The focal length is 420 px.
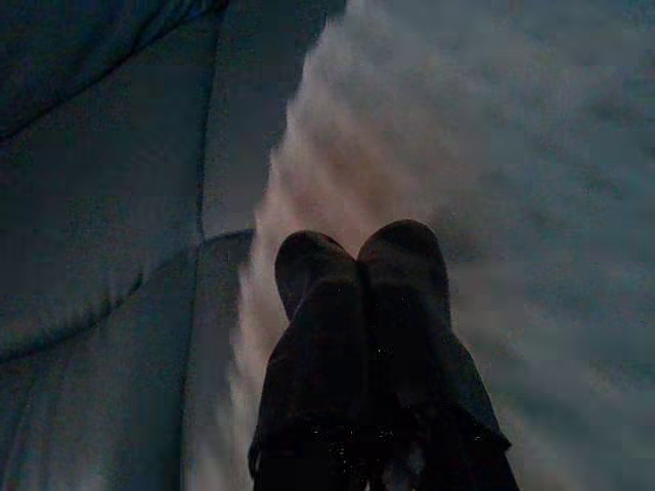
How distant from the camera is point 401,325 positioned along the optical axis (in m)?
0.063

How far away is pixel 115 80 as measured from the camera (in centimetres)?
42.5

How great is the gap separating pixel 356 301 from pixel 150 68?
0.439 meters

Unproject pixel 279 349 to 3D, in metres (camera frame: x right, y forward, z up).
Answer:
(-0.008, 0.063, -0.016)

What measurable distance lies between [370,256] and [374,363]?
0.033 metres

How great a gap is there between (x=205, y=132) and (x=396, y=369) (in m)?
0.321

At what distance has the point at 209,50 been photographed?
1.278 ft

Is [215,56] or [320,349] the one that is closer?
[320,349]

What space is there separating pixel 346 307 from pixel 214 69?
364 mm

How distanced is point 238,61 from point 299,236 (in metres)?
0.301

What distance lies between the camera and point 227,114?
13.02 inches

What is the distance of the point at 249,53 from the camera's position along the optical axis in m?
0.350

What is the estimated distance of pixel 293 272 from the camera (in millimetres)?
97

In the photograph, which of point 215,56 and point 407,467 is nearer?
point 407,467

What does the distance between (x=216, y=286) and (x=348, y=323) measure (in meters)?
0.215

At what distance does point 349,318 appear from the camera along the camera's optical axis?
6.4 centimetres

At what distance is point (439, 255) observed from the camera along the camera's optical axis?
0.307ft

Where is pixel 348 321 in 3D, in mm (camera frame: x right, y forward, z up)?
(2, 63, -11)

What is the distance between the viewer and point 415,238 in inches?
3.69

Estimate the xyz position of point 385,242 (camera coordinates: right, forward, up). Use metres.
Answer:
(0.012, 0.093, 0.001)
